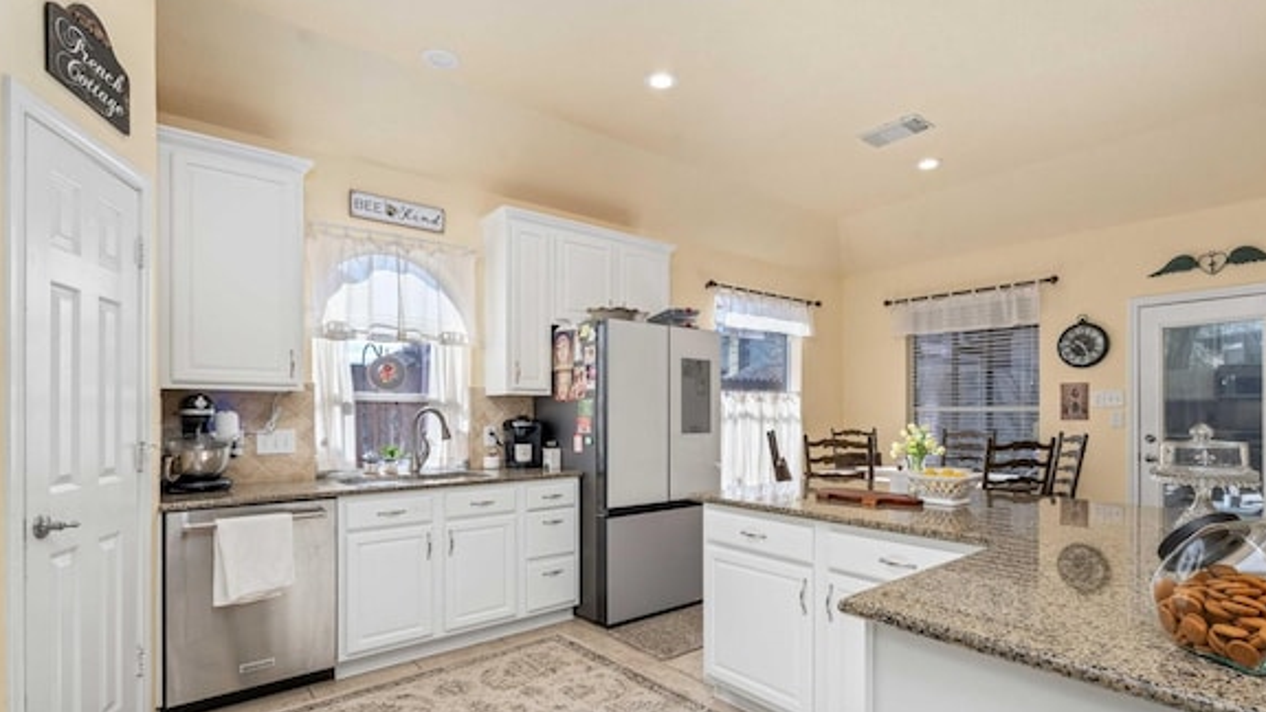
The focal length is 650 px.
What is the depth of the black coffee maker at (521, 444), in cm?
425.0
